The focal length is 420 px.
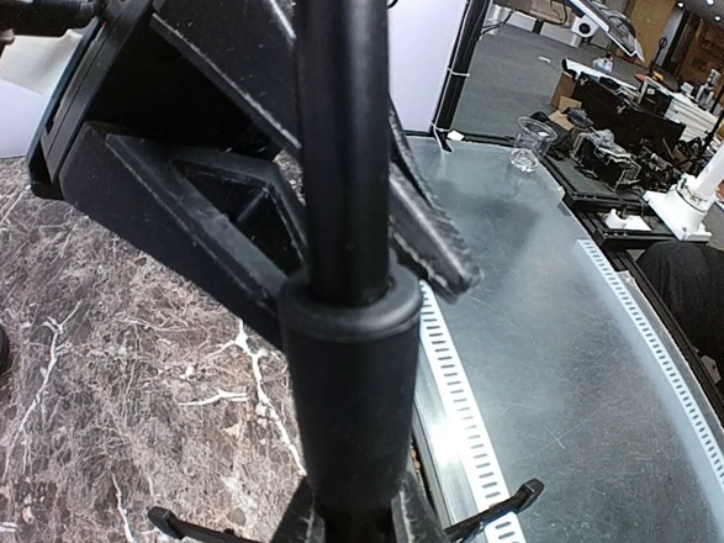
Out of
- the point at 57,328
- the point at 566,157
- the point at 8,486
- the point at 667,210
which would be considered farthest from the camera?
the point at 566,157

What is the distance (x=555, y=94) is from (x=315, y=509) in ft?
13.805

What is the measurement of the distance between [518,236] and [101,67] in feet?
2.208

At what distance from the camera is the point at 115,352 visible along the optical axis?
0.393 metres

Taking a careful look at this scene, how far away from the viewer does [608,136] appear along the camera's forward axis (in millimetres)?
2860

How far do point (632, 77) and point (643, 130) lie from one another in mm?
2397

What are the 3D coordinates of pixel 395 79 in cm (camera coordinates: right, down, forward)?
(6.7, -37.5, 77.2)

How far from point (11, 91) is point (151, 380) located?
66.4cm

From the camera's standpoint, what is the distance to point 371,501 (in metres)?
0.066

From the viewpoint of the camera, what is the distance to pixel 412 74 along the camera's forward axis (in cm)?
76.6

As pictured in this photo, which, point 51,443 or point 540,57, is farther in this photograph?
point 540,57

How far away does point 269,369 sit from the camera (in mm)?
421

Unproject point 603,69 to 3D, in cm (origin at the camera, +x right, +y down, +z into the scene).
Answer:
(290.7, -238.5, 410.1)

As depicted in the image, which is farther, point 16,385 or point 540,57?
point 540,57

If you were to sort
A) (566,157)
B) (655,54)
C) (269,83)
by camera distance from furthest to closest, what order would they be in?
(655,54), (566,157), (269,83)

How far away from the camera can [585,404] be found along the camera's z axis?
17.77 inches

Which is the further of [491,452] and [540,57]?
[540,57]

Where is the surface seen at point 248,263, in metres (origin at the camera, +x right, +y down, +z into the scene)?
(-0.020, -0.001, 0.074)

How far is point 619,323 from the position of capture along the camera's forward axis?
0.564m

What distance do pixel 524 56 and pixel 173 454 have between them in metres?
5.815

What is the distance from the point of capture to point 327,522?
0.069 metres

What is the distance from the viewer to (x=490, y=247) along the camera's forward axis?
2.060ft

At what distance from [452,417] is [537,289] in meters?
0.263
